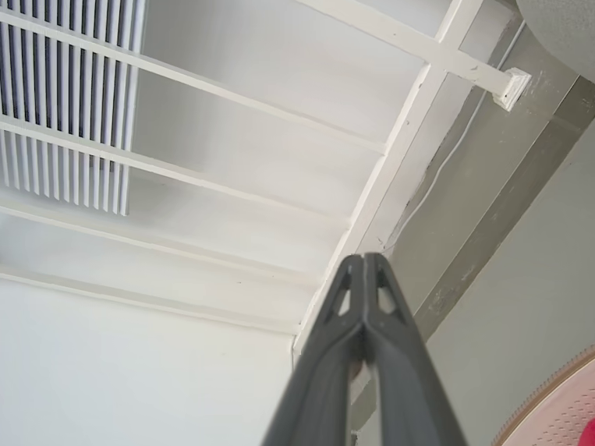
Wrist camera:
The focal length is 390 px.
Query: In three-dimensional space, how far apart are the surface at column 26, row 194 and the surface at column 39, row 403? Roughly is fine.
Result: about 499 mm
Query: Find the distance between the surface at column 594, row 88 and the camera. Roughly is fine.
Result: about 548 mm
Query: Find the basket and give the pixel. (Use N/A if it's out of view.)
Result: column 553, row 439
